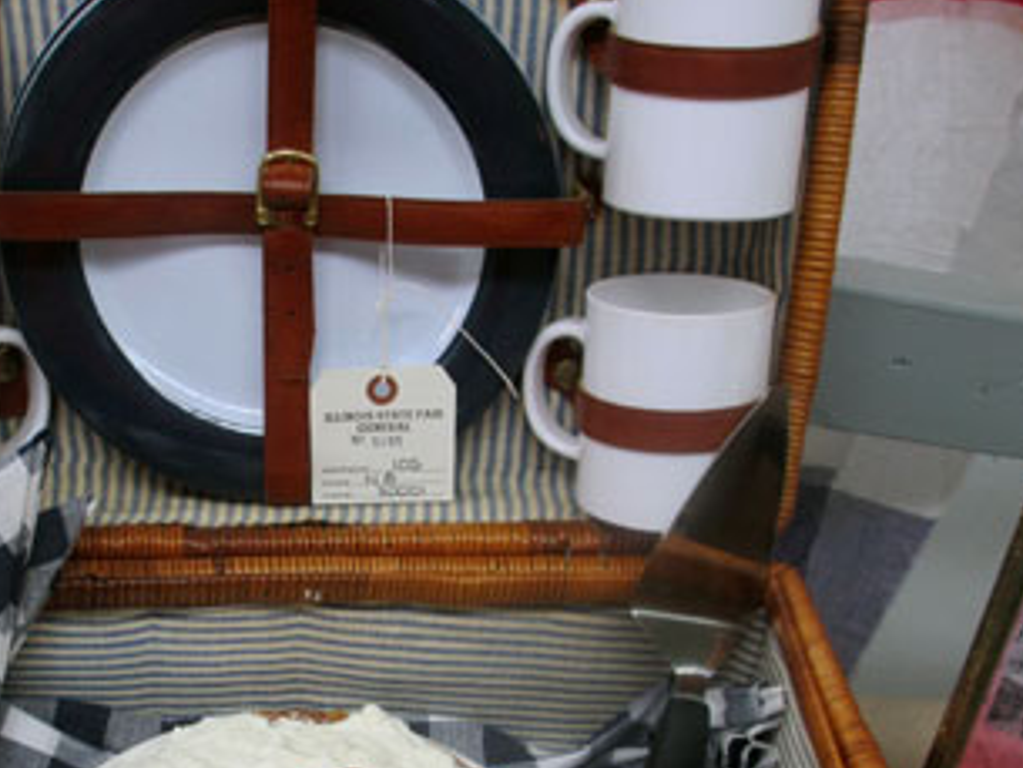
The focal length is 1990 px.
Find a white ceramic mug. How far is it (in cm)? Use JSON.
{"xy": [695, 129], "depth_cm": 79.5}
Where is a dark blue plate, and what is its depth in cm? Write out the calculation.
Location: (182, 21)
Endpoints: (21, 310), (498, 41)
Size in pixels = sqrt((498 - 21)^2 + (310 - 41)^2) = 548 px
True size ≈ 23.0 cm
Depth = focal length * true size / size in pixels = 1990 * 23.0 / 548 = 83.5 cm
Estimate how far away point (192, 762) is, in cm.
80.3
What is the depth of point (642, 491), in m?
0.87
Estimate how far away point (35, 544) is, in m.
0.86
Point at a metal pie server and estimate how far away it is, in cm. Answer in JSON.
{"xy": [702, 635], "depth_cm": 84.4}
